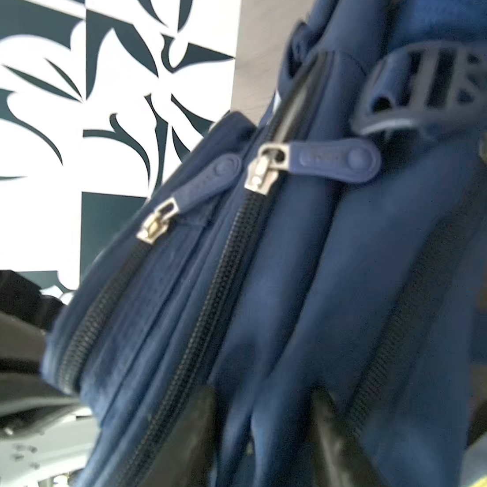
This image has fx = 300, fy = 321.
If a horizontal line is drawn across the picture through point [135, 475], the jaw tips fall above it.
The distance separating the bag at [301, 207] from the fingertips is 6 centimetres.
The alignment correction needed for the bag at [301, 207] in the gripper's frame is 1 centimetre to the right and 5 centimetres up.
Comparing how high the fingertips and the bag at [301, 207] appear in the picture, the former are lower.
